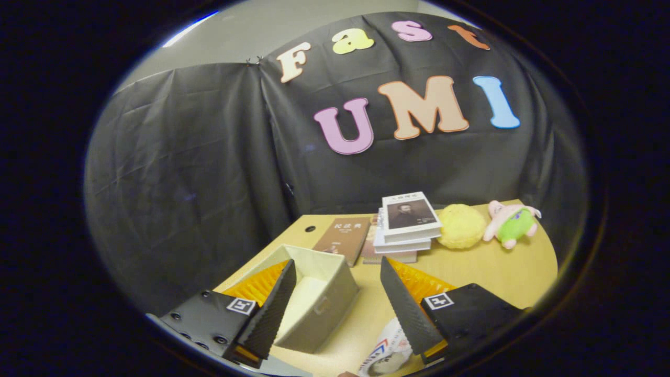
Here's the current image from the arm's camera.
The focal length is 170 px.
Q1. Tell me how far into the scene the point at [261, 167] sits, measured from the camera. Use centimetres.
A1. 93.2 centimetres

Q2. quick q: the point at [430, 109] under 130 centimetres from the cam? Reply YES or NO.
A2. YES

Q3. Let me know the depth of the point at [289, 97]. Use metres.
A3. 0.855 metres

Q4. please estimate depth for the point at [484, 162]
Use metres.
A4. 0.541 metres

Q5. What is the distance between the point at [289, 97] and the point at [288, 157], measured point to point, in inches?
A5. 17.6 inches

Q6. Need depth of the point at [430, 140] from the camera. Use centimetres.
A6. 64.1 centimetres

